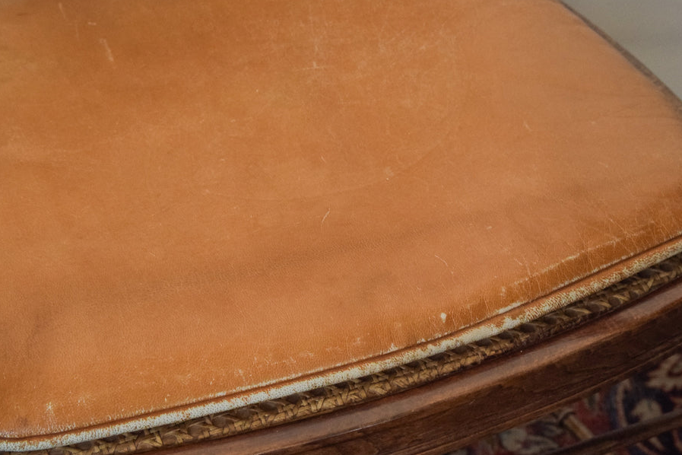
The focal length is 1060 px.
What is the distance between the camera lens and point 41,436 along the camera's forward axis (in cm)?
57

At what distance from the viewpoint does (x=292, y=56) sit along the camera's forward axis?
78cm

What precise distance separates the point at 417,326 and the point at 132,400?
6.5 inches

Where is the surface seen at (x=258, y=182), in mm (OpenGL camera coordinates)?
(-52, 29, -676)

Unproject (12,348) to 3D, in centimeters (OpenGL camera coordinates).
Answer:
(-18, -7, -59)

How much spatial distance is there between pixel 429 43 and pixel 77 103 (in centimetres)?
26

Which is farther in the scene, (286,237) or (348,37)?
(348,37)

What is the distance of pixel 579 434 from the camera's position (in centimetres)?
110

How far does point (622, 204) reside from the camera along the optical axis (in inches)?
26.3

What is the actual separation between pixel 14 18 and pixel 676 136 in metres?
0.50

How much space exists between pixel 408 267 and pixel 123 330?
0.17 m

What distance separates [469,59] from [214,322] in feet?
0.97

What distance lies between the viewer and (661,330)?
2.27 feet

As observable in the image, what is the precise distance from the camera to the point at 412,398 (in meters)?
0.63

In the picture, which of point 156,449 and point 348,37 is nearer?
point 156,449

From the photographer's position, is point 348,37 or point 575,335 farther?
point 348,37

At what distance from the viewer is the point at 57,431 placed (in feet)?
1.88

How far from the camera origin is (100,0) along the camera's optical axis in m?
0.83

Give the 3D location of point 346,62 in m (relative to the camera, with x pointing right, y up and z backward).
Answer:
(0.00, 0.12, -0.78)

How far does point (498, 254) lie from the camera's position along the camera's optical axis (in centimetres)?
64

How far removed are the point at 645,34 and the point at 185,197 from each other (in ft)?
2.76
